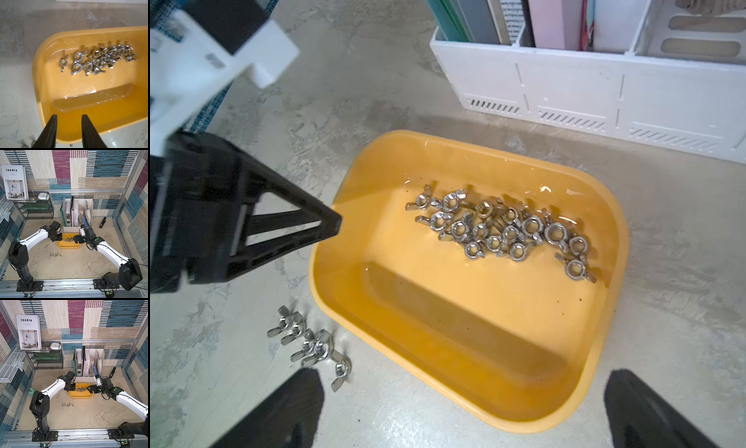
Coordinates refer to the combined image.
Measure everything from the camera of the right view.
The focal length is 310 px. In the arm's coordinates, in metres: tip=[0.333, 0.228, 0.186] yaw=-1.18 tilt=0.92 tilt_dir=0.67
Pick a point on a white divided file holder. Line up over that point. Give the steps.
White divided file holder: at (691, 121)
Where the gripper would land: (537, 369)
Gap right in the image ≈ 0.129 m
Gap up in the image ≈ 0.155 m
Image right, in the arm's axes = (cos(yaw), sin(yaw)) = (cos(-1.18), sin(-1.18)) = (0.381, -0.925)
Image up, in the arm's axes = (-sin(yaw), cos(yaw)) = (0.925, 0.381)
Move = gap right × image right + gap up × image up = 0.129 × (0.381, -0.925) + 0.155 × (0.925, 0.381) = (0.193, -0.060) m
Goal = tip + move = (0.333, 0.228) + (0.193, -0.060) = (0.526, 0.168) m
Distance to move = √(0.193² + (-0.060)²) = 0.202 m
Lined up already (within 0.02 m)? 0.202 ≥ 0.02, so no
